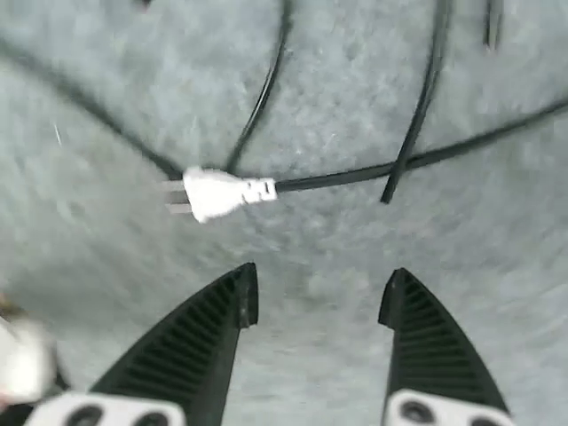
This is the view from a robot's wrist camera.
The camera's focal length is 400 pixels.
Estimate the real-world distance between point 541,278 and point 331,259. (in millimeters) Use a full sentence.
Measured in 3D, the distance from point 541,278 to point 331,259 is 108 mm.
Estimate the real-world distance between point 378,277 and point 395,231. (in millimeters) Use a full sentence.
Measured in 3D, the distance from point 378,277 to point 395,231 is 29 mm.
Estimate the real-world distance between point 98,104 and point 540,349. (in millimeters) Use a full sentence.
Measured in 3D, the distance from point 98,104 to point 540,349 is 263 mm.
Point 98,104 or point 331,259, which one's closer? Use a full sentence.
Of point 98,104 and point 331,259, the one nearer the lens is point 98,104.
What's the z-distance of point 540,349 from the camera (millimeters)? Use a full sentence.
From the lens, point 540,349 is about 227 mm away.
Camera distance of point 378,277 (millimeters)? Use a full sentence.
As far as I can tell, point 378,277 is 211 mm from the camera.
